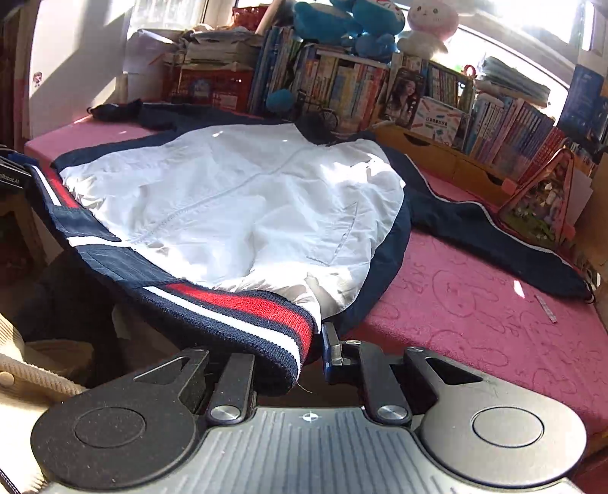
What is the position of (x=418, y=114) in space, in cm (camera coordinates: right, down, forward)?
(27.2, -37.2, 60.9)

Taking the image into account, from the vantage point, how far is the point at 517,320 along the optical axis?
0.277 meters

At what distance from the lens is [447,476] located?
1.40 inches

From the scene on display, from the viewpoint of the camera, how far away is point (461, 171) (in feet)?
2.083

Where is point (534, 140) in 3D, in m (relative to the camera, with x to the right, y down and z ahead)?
(0.603, -0.328, 0.532)

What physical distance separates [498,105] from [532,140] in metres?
0.138

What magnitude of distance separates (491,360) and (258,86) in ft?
2.733

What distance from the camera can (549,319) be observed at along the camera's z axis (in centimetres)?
29.8

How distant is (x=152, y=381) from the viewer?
0.068 meters

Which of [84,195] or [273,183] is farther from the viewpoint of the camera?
[273,183]

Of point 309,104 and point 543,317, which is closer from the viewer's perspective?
point 543,317

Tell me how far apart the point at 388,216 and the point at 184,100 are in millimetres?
789

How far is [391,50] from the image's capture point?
606mm

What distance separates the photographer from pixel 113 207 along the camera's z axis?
0.193 m

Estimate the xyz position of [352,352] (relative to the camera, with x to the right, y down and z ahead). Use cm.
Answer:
(1.5, 3.1, 9.5)

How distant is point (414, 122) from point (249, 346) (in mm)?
712

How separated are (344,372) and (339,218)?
0.196m

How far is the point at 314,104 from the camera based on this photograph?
0.717m

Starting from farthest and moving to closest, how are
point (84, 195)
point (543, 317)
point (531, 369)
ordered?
point (543, 317) > point (531, 369) > point (84, 195)

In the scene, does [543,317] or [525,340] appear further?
[543,317]

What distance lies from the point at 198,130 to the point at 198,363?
498 mm

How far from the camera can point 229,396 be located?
0.204 ft

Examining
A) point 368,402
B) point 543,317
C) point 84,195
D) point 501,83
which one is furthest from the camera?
point 501,83
